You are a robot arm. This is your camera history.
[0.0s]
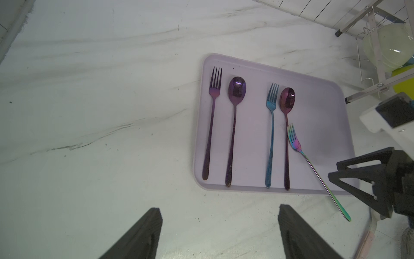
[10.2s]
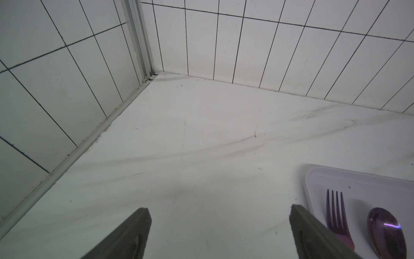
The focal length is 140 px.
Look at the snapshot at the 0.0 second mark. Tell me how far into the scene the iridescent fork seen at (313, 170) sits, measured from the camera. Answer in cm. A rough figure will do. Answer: 32 centimetres.
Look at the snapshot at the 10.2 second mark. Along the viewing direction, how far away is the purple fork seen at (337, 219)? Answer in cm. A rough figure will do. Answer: 18 centimetres.
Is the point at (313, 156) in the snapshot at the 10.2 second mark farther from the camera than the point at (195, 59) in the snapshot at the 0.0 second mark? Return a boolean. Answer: False
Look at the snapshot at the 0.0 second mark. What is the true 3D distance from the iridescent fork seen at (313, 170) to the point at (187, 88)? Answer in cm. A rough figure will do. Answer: 32 centimetres.
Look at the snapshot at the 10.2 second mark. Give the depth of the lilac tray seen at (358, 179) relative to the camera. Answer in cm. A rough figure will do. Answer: 22 centimetres.
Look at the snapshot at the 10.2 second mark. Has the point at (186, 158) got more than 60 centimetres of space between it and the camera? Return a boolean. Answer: False
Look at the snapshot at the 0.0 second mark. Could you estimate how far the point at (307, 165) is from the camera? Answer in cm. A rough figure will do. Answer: 32 centimetres.
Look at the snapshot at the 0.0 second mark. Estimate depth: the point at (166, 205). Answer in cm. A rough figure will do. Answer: 24 centimetres.
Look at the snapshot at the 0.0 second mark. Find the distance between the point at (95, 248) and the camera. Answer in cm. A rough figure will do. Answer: 21 centimetres.
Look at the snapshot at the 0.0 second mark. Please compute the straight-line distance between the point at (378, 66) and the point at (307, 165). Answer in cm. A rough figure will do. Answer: 29 centimetres.
